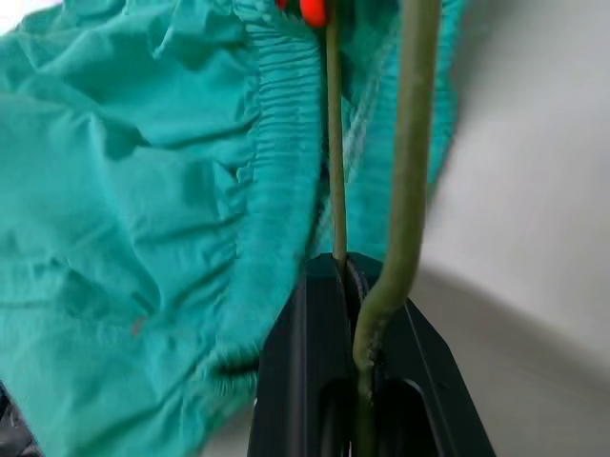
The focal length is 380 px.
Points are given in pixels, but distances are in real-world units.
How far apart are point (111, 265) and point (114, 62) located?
3.04 inches

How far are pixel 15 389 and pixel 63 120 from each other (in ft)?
0.303

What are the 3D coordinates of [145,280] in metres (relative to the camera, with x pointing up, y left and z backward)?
(-0.015, 0.046, -0.111)

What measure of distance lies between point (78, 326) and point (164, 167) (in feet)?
0.179

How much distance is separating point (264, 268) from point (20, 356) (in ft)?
0.266

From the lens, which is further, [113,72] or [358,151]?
[113,72]

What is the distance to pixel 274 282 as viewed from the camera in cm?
10.1

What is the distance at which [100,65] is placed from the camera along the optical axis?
0.453ft

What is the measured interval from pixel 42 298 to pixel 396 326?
110mm

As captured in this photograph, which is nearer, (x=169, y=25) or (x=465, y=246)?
(x=465, y=246)

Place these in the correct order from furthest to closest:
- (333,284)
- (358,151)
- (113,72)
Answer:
(113,72) → (358,151) → (333,284)

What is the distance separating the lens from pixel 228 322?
9.9 centimetres

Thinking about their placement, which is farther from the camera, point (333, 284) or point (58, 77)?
point (58, 77)

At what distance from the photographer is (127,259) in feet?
0.375

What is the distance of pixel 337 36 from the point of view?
10.6 cm

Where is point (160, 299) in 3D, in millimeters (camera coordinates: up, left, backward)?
(-20, 41, -107)

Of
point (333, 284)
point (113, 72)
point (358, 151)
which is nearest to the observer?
point (333, 284)

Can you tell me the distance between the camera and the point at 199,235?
10.9 centimetres

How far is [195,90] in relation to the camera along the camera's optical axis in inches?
5.01

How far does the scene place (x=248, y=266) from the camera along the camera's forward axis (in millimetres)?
104

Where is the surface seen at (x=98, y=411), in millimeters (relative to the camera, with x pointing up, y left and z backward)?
(-49, 55, -100)

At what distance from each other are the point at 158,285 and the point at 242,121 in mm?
55

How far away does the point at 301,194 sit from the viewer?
11.4cm
